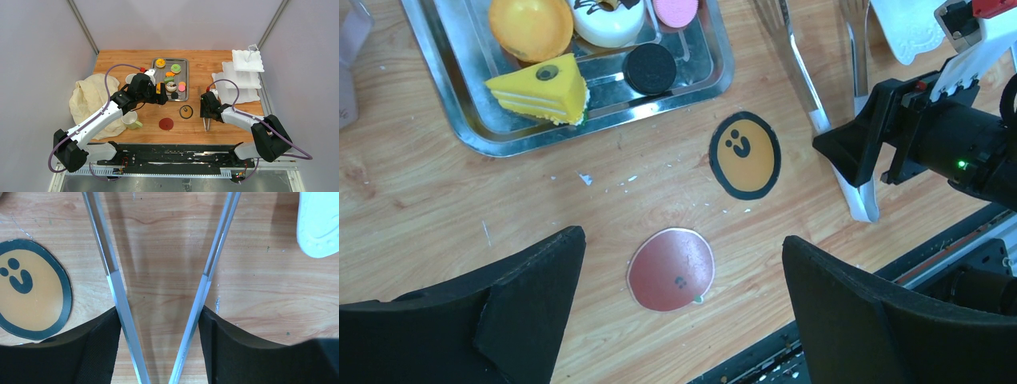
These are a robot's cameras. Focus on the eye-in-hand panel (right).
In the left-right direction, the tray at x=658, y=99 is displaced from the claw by 0.027 metres left.
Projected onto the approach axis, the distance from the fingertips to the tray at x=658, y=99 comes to 0.198 metres.
